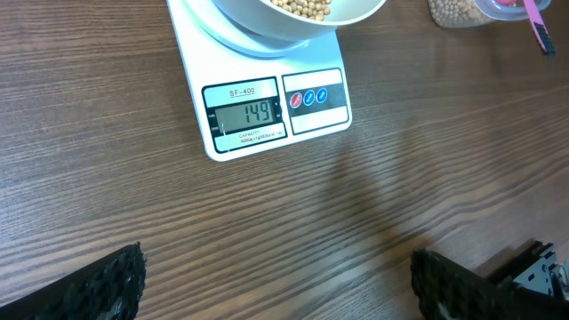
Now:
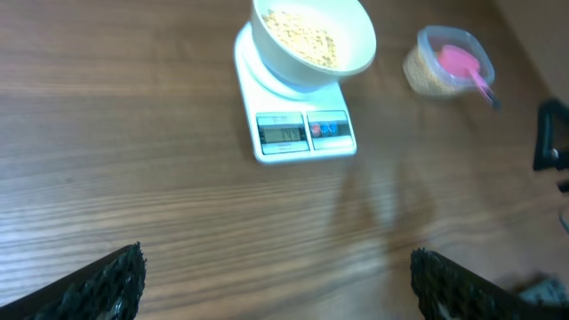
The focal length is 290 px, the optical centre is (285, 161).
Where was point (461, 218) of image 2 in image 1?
[468, 193]
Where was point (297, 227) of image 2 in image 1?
[270, 242]
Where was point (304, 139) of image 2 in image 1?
[279, 119]
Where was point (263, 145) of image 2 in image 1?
[217, 139]
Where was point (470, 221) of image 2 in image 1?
[477, 196]
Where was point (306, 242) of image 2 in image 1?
[282, 259]
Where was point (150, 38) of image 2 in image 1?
out of view
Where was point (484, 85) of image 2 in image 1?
[538, 20]
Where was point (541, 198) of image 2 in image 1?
[556, 154]
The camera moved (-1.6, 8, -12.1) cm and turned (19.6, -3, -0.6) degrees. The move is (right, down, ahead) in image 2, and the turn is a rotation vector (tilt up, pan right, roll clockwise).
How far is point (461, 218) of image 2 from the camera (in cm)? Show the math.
Match in image 1: (468, 193)
Lens distortion: small
Corrected for the turn = (468, 193) rotated by (-19.6, 3, 0.6) degrees = (511, 308)
Parallax in y = 308 - 218 = 90 px
Pixels from centre = 308 - 161 = 147 px
Depth = (focal length · move down - pixels from centre · move ahead) / parallax = (290 · 8 - 147 · (-12.1)) / 90 = (2320 - (-1778.7)) / 90 = 4098.7 / 90 = 45.5 cm
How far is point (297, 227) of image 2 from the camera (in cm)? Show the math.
Match in image 1: (270, 242)
Lens distortion: small
Corrected for the turn = (270, 242) rotated by (-19.6, 3, 0.6) degrees = (282, 365)
Parallax in y = 365 - 227 = 138 px
Pixels from centre = 365 - 161 = 204 px
Depth = (focal length · move down - pixels from centre · move ahead) / parallax = (290 · 8 - 204 · (-12.1)) / 138 = (2320 - (-2468.4)) / 138 = 4788.4 / 138 = 34.7 cm
